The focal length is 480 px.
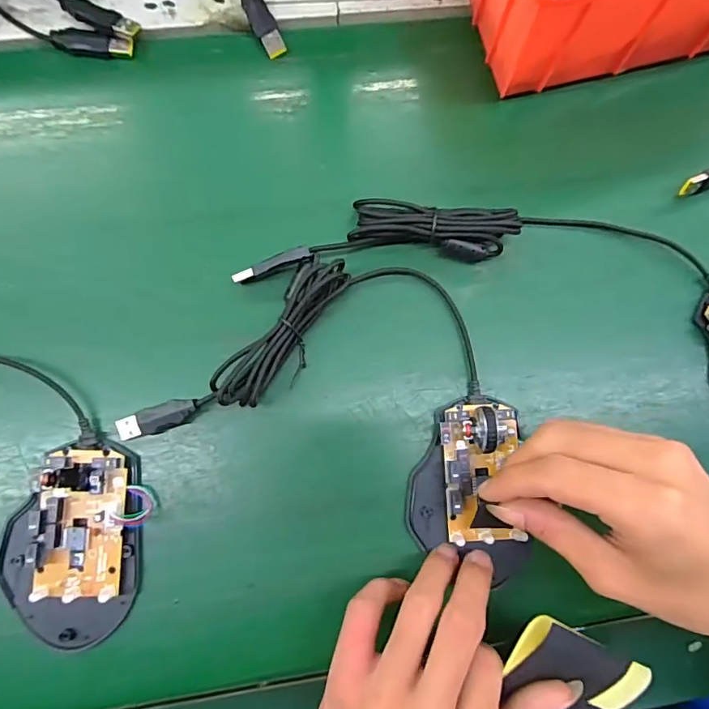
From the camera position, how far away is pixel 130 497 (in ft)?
0.889

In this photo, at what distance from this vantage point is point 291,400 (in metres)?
0.292

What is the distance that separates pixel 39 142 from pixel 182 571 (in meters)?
0.272

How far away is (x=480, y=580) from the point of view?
23.6 cm

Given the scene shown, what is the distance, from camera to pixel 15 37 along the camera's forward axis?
12.73 inches

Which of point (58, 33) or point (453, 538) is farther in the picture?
point (58, 33)

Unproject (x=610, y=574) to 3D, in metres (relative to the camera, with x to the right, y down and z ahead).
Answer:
(0.118, 0.101, 0.209)

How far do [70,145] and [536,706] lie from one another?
0.408 m

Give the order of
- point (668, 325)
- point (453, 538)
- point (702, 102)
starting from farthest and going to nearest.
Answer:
point (702, 102) → point (668, 325) → point (453, 538)

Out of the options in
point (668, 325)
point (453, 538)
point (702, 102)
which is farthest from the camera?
point (702, 102)

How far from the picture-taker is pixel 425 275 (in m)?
0.301

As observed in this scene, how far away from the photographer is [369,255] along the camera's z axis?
310 millimetres

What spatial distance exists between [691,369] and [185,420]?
0.313 m

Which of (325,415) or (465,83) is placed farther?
(465,83)

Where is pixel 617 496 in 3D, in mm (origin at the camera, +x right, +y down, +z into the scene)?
(108, 59, 190)

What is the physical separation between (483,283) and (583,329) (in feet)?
0.229

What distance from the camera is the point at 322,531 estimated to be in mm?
281

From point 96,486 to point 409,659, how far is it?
18.7 cm

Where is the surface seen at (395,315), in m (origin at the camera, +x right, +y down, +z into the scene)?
(0.026, -0.023, 0.298)

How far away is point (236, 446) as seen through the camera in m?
0.284

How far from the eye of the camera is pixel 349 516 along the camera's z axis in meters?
0.283

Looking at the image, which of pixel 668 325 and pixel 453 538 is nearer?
pixel 453 538

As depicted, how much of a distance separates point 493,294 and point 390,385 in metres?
0.087
